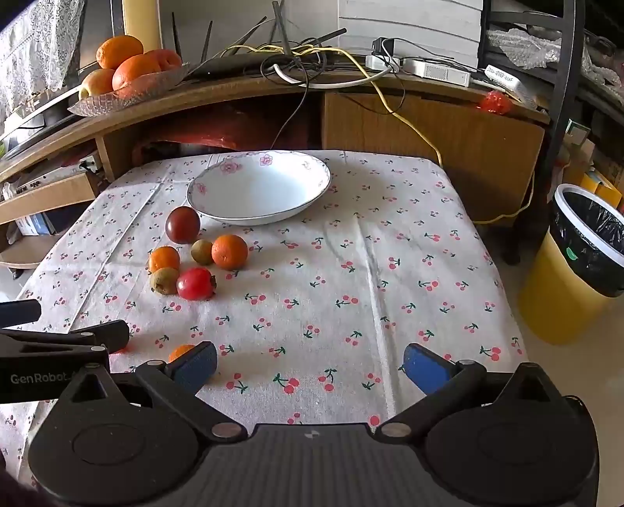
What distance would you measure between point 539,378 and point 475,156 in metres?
0.502

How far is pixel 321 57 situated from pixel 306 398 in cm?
52.5

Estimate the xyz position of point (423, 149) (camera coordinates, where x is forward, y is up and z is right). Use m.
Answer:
(0.437, 0.214, 0.188)

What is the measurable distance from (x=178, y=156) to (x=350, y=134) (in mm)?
334

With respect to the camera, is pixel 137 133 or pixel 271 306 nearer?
pixel 271 306

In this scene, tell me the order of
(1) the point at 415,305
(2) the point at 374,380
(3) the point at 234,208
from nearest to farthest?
(2) the point at 374,380
(1) the point at 415,305
(3) the point at 234,208

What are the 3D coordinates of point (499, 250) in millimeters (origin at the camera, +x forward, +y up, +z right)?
(655, 65, 494)

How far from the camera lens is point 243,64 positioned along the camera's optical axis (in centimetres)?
41.8

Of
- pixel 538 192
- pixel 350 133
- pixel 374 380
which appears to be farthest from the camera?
pixel 538 192

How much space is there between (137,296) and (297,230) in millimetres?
187

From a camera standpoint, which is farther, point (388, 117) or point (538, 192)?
point (538, 192)

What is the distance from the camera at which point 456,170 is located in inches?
18.05

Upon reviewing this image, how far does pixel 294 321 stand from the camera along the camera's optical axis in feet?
0.772

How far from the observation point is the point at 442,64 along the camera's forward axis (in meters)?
0.425

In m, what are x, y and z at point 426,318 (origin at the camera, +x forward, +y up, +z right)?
(0.228, -0.036, 0.094)

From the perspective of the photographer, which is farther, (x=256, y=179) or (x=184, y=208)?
(x=256, y=179)

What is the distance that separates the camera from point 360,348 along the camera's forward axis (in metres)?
0.214

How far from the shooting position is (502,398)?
61mm

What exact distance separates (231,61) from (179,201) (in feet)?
1.037

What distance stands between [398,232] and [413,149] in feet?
0.731

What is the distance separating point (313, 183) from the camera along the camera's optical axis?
36.5 cm

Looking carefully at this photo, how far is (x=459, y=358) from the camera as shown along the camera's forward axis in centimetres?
19.6

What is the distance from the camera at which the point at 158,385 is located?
0.071 metres
